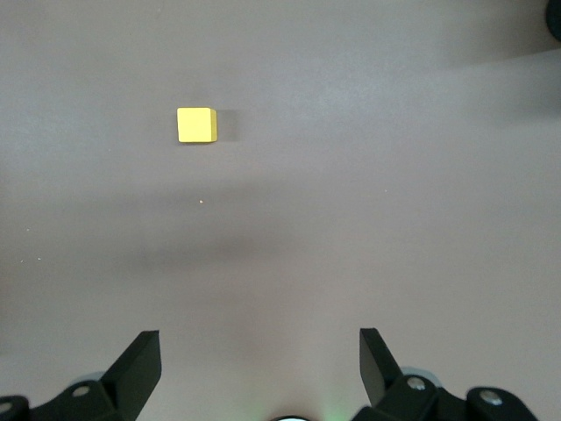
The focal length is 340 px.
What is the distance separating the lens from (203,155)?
562 millimetres

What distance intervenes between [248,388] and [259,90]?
1.815 ft

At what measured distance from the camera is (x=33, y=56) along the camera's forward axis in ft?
1.739

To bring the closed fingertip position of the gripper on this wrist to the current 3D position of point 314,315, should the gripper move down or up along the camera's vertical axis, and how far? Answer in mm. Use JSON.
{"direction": "down", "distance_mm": 130}

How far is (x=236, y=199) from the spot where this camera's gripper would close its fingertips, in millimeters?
427

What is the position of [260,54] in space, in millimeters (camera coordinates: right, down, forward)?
(-34, -244, 526)

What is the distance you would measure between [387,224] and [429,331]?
0.228m

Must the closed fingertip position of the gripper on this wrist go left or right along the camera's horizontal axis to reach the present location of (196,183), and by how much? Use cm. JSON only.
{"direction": "left", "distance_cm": 13.4}

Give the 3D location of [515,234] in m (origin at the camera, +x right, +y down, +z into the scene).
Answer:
(0.406, 0.040, 0.585)

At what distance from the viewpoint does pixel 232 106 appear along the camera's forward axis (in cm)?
54.4

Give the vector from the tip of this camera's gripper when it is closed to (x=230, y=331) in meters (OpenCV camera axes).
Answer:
(-0.087, 0.163, 0.469)

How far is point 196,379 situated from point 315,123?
1.737 feet

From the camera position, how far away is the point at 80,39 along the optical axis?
1.718 feet

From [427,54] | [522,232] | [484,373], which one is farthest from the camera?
[484,373]

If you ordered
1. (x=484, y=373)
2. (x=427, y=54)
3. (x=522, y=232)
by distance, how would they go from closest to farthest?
(x=427, y=54), (x=522, y=232), (x=484, y=373)

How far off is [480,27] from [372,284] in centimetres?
44.6

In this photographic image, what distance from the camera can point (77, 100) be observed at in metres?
0.544

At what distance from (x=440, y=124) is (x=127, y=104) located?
19.97 inches

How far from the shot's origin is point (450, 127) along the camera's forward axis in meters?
0.546

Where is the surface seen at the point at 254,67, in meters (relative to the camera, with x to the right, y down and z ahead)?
(-0.044, -0.227, 0.530)

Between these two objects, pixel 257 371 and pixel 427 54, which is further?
pixel 257 371

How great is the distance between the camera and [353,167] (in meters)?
0.563

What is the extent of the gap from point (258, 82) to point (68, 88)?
30.5 cm

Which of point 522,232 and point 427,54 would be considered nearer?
point 427,54

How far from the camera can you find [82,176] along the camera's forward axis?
0.572m

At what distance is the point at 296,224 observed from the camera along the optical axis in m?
0.586
